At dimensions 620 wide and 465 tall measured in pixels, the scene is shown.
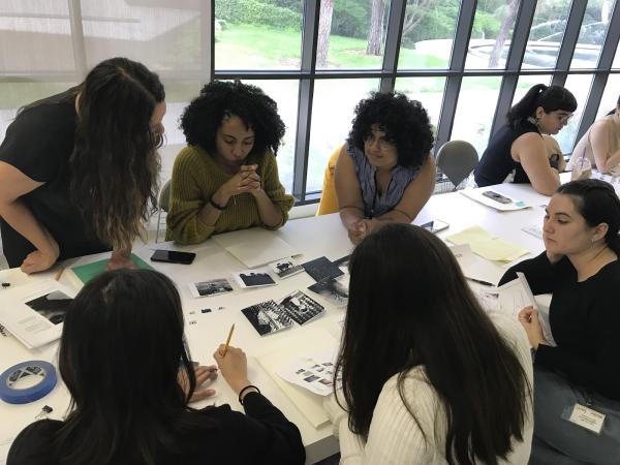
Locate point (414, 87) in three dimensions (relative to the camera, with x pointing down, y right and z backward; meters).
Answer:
(-1.35, 0.97, -4.43)

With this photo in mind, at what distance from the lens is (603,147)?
353cm

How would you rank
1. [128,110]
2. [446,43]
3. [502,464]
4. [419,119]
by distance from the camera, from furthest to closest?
[446,43] → [419,119] → [128,110] → [502,464]

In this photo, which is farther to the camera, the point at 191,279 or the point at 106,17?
the point at 106,17

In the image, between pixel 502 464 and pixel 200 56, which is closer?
pixel 502 464

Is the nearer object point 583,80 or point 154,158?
point 154,158

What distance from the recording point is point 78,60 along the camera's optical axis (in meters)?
2.59

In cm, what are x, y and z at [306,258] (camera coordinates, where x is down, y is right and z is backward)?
(11, -2, -204)

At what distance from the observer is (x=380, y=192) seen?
2.42 meters

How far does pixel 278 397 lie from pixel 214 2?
8.15 ft

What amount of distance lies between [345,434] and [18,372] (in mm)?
872

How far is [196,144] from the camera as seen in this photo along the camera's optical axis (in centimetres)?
204

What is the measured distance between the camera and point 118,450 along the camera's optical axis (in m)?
0.82

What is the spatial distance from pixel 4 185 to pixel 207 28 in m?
1.80

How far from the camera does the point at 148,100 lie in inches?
58.4

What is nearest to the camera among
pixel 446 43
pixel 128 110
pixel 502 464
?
pixel 502 464

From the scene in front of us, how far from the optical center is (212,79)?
3092 mm

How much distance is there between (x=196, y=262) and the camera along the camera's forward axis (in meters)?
1.92

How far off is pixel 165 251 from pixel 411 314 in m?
1.29

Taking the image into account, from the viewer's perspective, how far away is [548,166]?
9.70 feet

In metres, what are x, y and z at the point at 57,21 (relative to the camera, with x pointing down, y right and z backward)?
(-1.09, -1.31, -2.47)

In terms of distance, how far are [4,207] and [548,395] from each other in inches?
72.8

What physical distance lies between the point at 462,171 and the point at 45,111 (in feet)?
9.11
